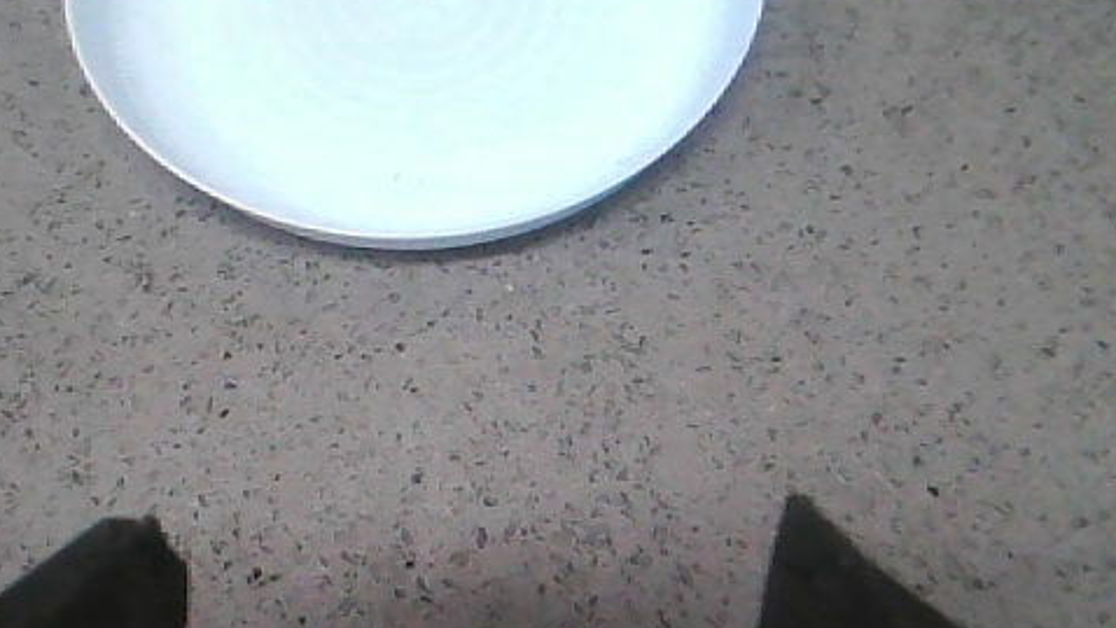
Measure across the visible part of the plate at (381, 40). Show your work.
Real span ~ 17.1 cm
Edge pixels: (73, 42), (748, 42)
Span in the image = 748 - 73 = 675 px
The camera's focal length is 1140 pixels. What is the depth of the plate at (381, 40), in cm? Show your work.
Depth = focal length * real span / span in the image = 1140 * 17.1 / 675 = 28.9 cm
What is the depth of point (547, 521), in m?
0.253
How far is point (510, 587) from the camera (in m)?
0.247
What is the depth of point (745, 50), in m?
0.286
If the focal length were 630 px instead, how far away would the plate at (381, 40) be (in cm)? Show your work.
Depth = focal length * real span / span in the image = 630 * 17.1 / 675 = 16.0 cm
